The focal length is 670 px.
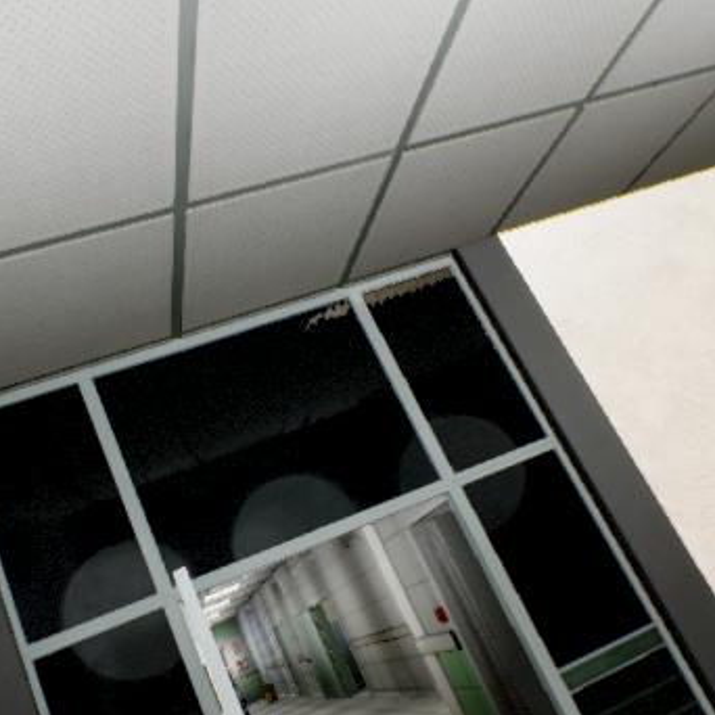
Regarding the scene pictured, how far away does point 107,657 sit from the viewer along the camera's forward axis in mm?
2755

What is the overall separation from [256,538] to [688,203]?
11.9ft

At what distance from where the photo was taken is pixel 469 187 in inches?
146

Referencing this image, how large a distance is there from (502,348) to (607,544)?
1.23 metres

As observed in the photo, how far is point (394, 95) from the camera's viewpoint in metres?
2.79

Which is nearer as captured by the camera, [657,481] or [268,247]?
[268,247]

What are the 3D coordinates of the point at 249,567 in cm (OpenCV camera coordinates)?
(-53, 103, 311)

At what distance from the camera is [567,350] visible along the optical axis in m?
4.17

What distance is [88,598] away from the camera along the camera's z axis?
2853mm

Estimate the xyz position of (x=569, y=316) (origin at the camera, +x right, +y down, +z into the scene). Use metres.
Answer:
(1.21, -0.19, 4.29)

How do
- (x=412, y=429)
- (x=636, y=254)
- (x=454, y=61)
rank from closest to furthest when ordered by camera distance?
(x=454, y=61)
(x=412, y=429)
(x=636, y=254)

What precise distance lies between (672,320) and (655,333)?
0.16m

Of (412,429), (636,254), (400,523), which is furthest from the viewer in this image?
(400,523)

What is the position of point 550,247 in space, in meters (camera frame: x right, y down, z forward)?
(1.13, -0.62, 4.50)

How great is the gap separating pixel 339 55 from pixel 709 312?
3133mm

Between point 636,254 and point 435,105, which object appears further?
point 636,254

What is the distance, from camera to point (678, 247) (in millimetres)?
4770

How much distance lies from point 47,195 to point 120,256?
1.63ft

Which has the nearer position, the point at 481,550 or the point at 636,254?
the point at 481,550

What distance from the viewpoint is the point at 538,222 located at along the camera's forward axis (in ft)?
15.0

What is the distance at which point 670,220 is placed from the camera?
192 inches

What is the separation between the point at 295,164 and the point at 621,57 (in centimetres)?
155

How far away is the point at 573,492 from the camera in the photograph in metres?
3.83
